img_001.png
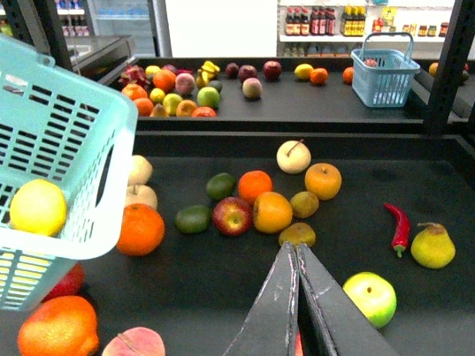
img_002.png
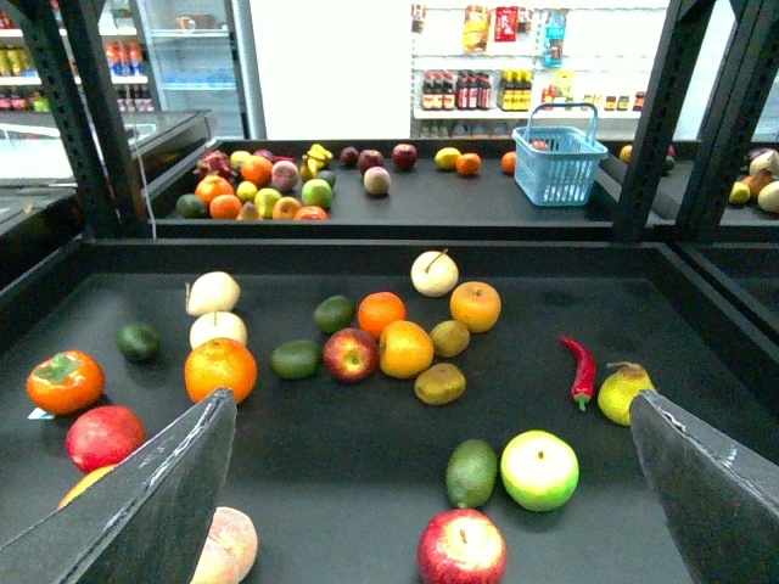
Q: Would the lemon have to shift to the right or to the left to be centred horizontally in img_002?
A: Left.
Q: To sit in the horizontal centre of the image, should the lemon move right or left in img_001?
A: Right.
